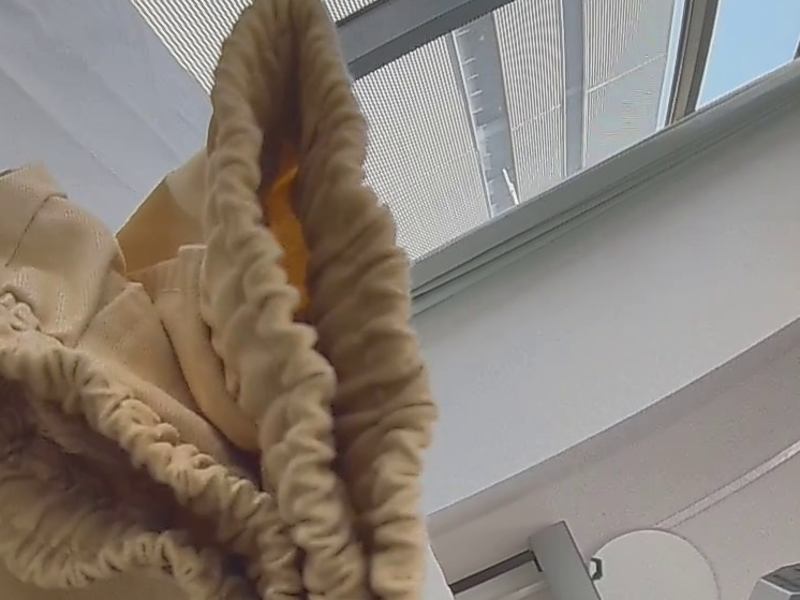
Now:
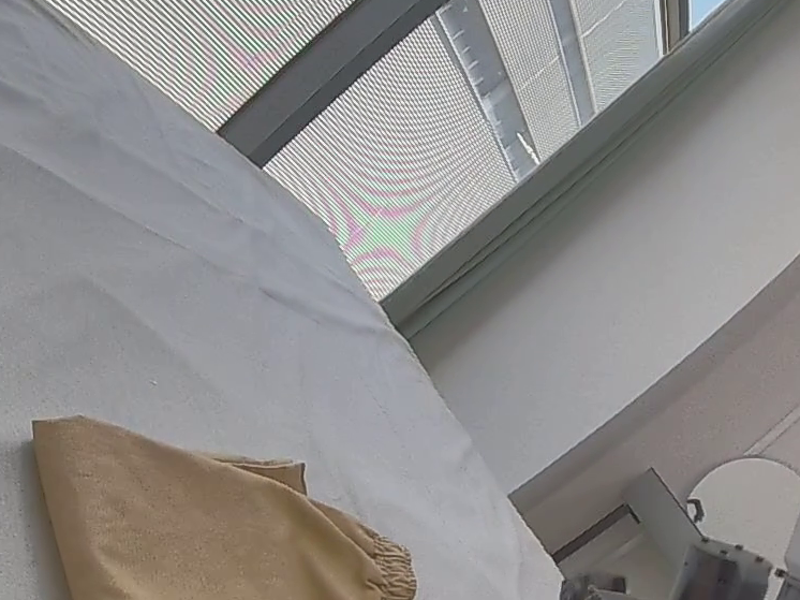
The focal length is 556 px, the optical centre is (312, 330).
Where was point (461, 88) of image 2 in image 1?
[459, 113]
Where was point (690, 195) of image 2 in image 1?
[656, 268]
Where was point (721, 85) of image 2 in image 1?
[710, 170]
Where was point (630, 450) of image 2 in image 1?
[544, 499]
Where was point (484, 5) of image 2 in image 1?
[500, 38]
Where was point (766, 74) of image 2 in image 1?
[756, 169]
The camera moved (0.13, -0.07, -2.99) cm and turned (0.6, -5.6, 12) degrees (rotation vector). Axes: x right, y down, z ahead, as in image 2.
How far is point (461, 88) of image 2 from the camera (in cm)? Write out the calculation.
Match in image 1: (459, 113)
Lens distortion: too large to triangulate
Depth ≈ 162.4 cm
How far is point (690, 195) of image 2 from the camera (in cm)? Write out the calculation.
Match in image 1: (656, 268)
Lens distortion: too large to triangulate
Depth ≈ 181.8 cm
